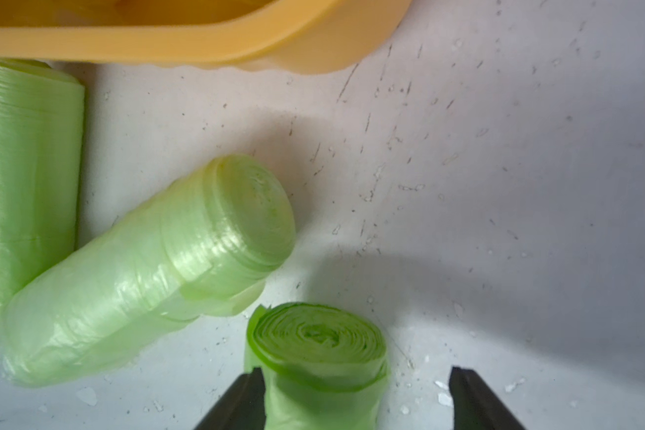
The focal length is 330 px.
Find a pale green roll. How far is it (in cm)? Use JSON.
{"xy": [183, 261], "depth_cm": 11.5}
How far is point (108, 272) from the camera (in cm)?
12.7
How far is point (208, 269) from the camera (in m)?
0.115
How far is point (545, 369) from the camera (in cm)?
12.5
